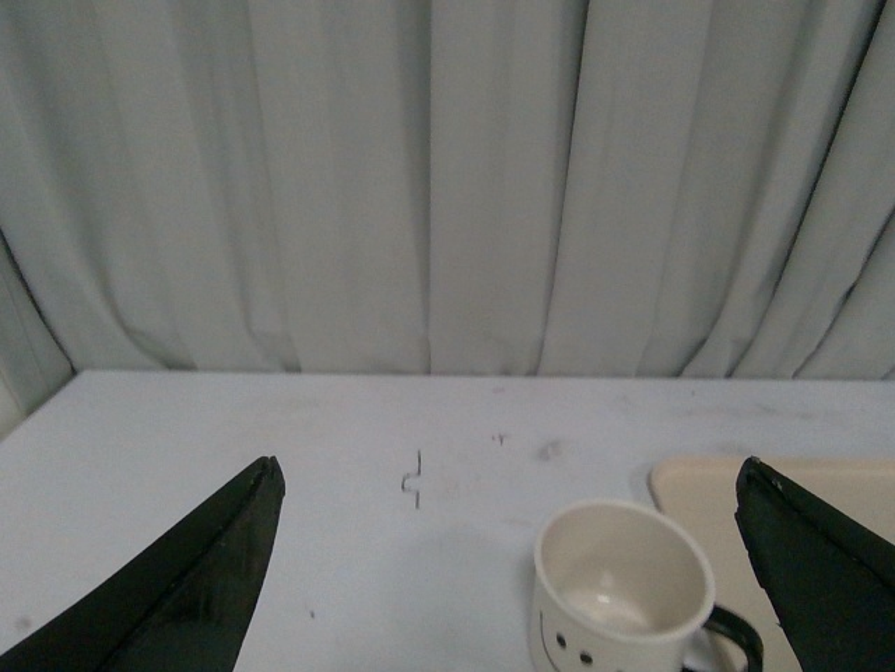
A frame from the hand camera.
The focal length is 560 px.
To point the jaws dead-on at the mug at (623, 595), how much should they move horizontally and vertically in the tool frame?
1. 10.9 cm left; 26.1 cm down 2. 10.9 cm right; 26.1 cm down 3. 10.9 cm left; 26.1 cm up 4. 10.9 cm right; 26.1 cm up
2
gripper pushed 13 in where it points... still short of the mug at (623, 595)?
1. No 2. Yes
1
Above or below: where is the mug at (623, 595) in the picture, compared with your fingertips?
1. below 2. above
1
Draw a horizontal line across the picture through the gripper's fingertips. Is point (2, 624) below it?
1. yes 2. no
1
